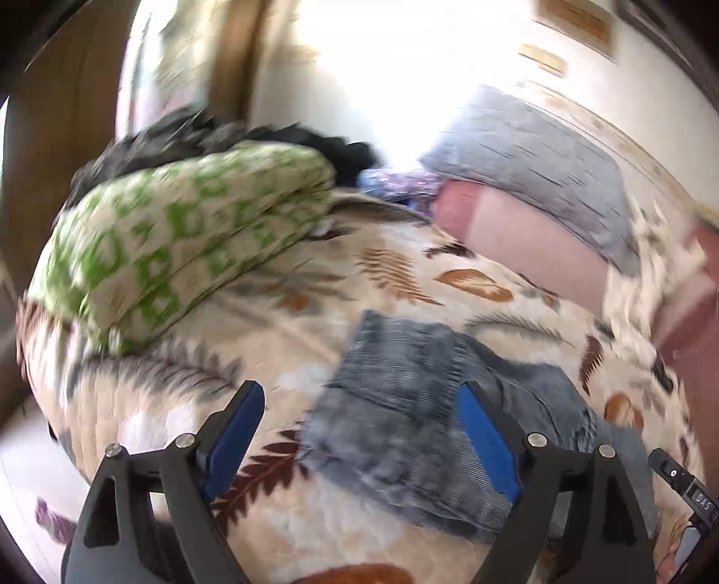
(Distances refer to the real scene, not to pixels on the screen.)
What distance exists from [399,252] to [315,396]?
364mm

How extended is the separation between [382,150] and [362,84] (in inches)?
11.12

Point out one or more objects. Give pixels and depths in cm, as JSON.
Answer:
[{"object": "grey pillow", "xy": [539, 162], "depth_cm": 49.5}, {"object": "green-and-cream folded quilt", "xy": [180, 243], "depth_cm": 21.9}, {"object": "leaf-patterned bedspread", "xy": [279, 315], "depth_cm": 28.4}]

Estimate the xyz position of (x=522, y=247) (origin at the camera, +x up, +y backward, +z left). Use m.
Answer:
(0.152, -0.577, -0.401)

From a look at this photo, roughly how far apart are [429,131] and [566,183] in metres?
0.495

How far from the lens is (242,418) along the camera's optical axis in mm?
84

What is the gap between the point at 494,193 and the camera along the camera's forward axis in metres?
0.587

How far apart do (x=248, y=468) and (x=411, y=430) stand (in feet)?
0.397

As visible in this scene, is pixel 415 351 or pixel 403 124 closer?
pixel 415 351

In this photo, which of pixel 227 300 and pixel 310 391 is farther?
pixel 227 300

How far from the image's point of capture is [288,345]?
0.260 meters

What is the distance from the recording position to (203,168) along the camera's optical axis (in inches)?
9.54

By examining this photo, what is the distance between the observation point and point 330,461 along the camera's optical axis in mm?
179

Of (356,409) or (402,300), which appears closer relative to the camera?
(356,409)

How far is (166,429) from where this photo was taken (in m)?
0.161

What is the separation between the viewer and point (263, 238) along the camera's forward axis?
1.195 feet

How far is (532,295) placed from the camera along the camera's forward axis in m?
0.538

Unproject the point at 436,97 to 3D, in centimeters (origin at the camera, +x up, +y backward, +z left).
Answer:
(71.1, -69.6, -26.1)
